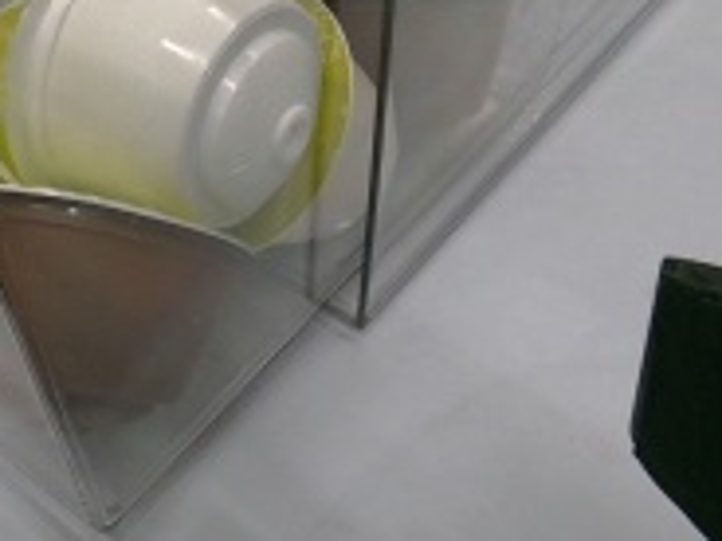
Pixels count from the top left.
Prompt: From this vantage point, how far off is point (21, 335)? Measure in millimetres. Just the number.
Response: 86

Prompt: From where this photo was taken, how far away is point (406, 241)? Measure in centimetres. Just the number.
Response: 19.6

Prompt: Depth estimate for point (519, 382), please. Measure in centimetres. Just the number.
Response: 17.6

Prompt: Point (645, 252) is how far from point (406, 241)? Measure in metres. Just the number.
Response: 0.054

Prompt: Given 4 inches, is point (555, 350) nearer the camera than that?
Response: no

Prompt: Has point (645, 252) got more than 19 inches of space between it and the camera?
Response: no

